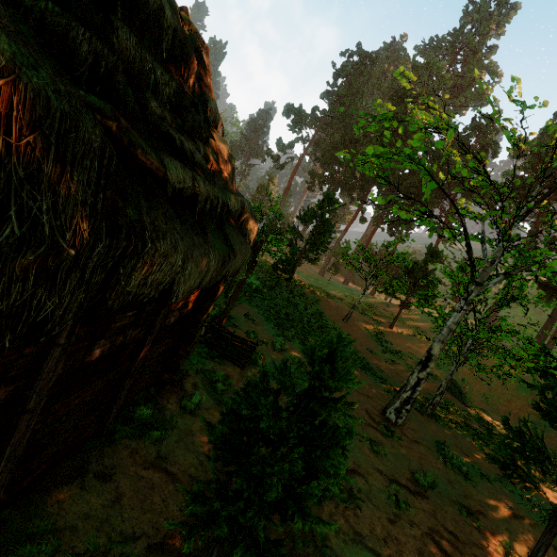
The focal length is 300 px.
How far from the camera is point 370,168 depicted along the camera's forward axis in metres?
10.9

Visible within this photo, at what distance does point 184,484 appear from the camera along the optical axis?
5097 millimetres

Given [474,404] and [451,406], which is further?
[474,404]

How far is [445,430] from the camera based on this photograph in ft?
43.2

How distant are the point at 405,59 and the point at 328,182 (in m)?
43.0

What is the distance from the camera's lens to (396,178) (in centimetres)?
4195

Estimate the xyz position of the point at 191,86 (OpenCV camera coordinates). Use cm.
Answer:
(-128, -284, 440)

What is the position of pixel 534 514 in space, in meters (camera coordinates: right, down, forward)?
(8.00, 7.34, 9.54)

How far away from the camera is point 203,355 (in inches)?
377

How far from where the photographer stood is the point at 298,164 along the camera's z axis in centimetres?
5317

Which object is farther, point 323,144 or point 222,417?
point 323,144

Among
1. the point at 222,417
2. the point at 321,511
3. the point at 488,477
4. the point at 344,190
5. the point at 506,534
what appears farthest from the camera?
the point at 344,190

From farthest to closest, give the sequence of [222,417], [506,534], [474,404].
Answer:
[474,404] → [506,534] → [222,417]

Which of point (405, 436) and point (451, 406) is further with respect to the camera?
point (451, 406)

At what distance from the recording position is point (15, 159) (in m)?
1.19

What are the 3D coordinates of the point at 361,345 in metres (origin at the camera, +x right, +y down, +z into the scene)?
(5.84, 4.69, 21.32)

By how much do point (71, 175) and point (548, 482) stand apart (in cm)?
2044

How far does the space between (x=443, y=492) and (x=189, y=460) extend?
7915 mm

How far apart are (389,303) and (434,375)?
17681 mm

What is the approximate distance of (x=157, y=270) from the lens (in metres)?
2.43

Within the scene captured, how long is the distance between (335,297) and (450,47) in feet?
190

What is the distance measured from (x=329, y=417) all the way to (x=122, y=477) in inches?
141

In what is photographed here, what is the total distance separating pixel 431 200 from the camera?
133ft
